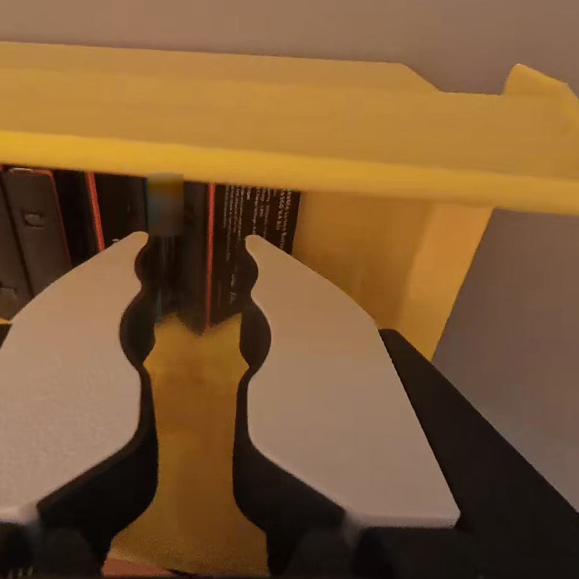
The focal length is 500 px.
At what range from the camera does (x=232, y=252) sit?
0.487 feet

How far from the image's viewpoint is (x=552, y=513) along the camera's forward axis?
72mm

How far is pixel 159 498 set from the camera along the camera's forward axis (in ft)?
0.40

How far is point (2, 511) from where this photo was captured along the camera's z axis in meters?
0.06

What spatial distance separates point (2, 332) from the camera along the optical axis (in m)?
0.08

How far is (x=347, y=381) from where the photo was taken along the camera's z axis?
0.283 feet

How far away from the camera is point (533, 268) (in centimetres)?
18.8

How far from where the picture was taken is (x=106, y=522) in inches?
2.68
